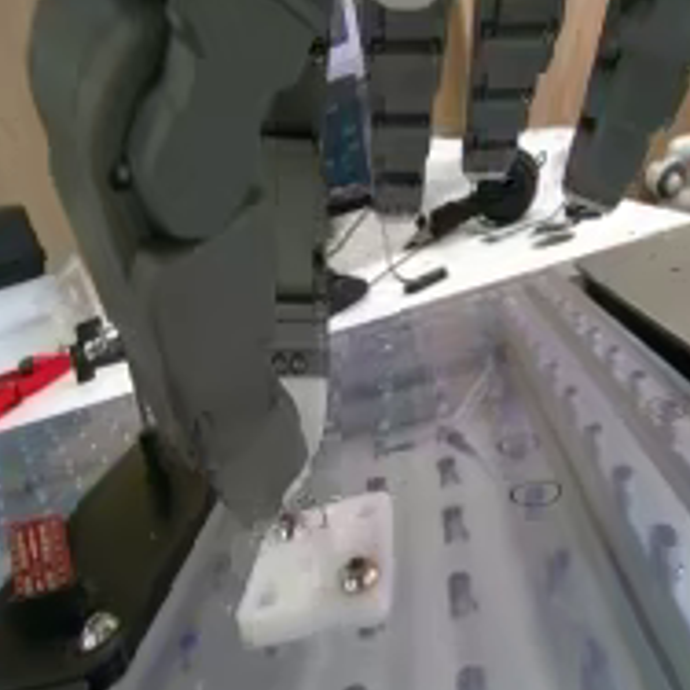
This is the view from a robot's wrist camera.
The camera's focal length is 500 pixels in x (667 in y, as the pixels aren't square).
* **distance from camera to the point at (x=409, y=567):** 13.7 cm.
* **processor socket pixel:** Not found.
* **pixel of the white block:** (x=310, y=600)
